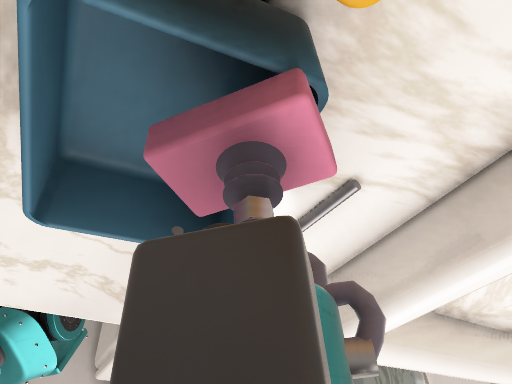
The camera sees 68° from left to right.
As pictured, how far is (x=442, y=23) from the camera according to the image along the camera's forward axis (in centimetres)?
16.9

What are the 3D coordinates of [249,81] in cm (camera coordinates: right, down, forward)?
(-0.3, -5.2, 18.1)

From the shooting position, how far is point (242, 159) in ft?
0.412

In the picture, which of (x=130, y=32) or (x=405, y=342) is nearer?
(x=130, y=32)

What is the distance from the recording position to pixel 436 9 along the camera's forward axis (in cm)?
16.4

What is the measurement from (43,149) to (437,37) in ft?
0.601

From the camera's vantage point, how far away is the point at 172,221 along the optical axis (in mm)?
210

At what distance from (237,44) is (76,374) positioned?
2407mm

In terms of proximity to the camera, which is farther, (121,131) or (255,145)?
(121,131)

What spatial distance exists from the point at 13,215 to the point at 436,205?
0.939 feet

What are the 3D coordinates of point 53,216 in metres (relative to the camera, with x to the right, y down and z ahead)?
(-0.098, 0.012, 0.184)

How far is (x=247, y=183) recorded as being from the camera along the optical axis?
119 mm

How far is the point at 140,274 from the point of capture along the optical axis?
2.59 inches

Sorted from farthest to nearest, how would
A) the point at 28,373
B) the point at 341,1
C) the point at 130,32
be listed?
the point at 28,373 → the point at 130,32 → the point at 341,1

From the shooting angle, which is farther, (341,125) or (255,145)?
(341,125)

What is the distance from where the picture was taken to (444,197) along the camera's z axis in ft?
0.856

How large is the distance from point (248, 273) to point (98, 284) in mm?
308

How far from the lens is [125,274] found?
0.319 meters

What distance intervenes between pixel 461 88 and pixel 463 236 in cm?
9.6

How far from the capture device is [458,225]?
0.245 meters

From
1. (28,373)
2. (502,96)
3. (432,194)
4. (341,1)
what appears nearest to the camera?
(341,1)

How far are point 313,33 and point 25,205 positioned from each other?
149 mm

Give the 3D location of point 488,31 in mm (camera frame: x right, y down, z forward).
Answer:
(105, -73, 173)
